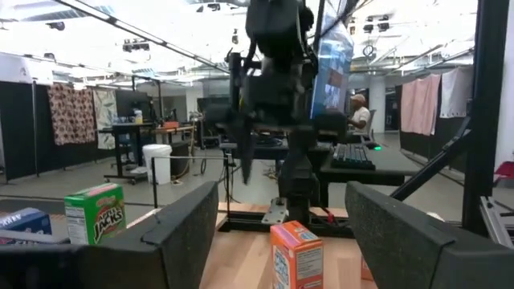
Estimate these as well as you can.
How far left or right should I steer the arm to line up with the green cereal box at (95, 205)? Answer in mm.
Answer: left: 259 millimetres
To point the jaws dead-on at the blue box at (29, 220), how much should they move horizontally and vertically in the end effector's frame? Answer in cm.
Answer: left: 28 centimetres / down: 13 centimetres
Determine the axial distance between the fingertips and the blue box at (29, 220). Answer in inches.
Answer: ~6 inches
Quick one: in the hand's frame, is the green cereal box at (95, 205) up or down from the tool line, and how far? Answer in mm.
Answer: down: 162 millimetres
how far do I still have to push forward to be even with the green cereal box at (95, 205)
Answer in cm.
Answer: ~24 centimetres
